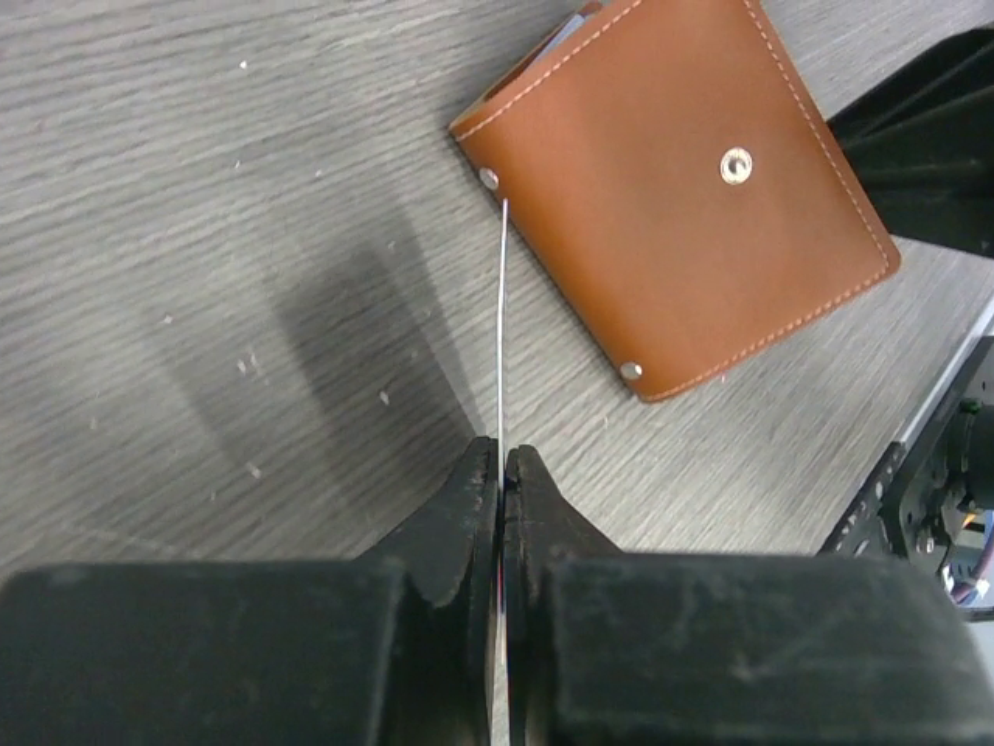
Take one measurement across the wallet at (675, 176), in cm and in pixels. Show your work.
Physical span ≈ 8.0 cm
Opposite edges: (537, 258), (810, 98)
Span in pixels = √((810 − 537)² + (258 − 98)²) = 316 px
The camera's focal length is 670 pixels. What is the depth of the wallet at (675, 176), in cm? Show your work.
Depth = focal length × physical span / span in pixels = 670 × 8.0 / 316 = 17.0 cm
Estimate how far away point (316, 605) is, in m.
0.03
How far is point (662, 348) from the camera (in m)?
0.20
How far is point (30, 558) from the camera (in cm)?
11.7
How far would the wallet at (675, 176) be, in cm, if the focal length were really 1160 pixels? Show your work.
Depth = focal length × physical span / span in pixels = 1160 × 8.0 / 316 = 29.4 cm
